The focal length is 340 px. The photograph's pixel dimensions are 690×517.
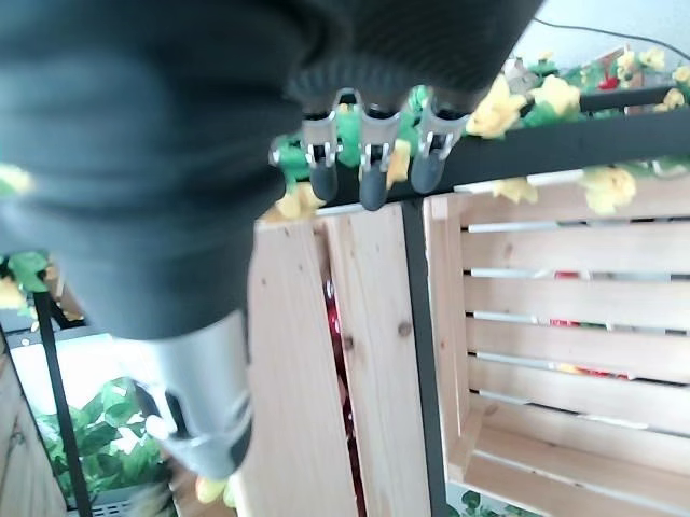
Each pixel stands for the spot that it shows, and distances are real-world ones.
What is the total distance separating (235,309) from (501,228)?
1.598ft

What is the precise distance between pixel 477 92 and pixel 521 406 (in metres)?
0.571

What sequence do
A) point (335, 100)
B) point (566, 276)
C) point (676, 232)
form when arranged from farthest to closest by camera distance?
point (566, 276)
point (676, 232)
point (335, 100)

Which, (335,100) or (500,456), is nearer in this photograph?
(335,100)

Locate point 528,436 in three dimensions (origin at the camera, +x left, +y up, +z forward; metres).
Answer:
(-0.307, -0.249, 0.526)

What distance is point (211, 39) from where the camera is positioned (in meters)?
0.041

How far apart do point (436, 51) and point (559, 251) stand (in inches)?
18.52

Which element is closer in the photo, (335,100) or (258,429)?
(335,100)

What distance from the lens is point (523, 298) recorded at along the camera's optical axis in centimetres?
48.5

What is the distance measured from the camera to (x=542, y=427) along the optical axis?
0.516 metres

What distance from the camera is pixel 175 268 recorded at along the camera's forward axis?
5.5 cm

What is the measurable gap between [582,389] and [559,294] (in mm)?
141

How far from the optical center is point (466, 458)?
496 millimetres

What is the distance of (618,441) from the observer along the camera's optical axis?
0.464 metres

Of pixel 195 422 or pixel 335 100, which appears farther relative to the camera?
pixel 335 100

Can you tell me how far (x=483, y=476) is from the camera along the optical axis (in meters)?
0.476

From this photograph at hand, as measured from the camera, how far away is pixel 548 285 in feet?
1.516

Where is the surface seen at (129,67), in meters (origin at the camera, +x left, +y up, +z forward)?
(0.023, 0.024, 0.039)

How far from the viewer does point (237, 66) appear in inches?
1.78

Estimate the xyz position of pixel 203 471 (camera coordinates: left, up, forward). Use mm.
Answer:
(29, -45, 78)

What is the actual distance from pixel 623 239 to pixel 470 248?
17.1cm

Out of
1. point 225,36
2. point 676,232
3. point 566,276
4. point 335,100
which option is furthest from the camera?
point 566,276

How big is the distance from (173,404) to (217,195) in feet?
0.140
